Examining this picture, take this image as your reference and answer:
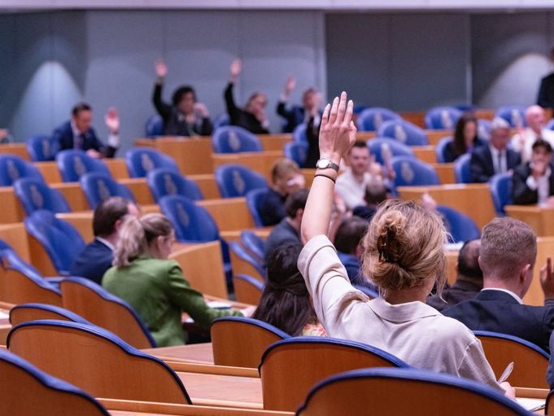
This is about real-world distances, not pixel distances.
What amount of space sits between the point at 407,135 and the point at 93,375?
43.5 feet

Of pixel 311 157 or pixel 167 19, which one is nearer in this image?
pixel 311 157

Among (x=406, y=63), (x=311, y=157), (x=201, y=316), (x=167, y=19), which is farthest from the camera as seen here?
(x=406, y=63)

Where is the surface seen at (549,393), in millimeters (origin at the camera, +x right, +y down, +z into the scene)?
(599, 408, 3101)

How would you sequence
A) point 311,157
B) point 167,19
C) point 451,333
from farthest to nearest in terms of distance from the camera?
point 167,19 → point 311,157 → point 451,333

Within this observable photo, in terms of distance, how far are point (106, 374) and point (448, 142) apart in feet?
37.4

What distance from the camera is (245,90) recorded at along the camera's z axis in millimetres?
19822

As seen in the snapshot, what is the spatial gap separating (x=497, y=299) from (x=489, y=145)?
28.2 feet

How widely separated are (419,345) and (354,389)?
2.39 feet

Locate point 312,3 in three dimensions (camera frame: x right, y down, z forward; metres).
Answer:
(0.50, -2.84, 19.64)

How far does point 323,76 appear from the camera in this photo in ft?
66.7

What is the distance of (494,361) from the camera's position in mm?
3988

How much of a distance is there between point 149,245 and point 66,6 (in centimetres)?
1191

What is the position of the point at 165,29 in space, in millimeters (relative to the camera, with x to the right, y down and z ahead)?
(-1498, -2395, 19004)

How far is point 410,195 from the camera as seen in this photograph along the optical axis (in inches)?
457

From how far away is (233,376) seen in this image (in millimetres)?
3894

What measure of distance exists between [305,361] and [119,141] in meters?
16.0

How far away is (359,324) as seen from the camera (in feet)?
10.3

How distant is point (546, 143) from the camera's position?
36.3 ft

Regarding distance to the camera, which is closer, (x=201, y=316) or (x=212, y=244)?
(x=201, y=316)

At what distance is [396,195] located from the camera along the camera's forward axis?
12.2m

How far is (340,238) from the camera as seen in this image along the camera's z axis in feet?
23.8

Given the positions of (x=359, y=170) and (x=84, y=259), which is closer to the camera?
(x=84, y=259)
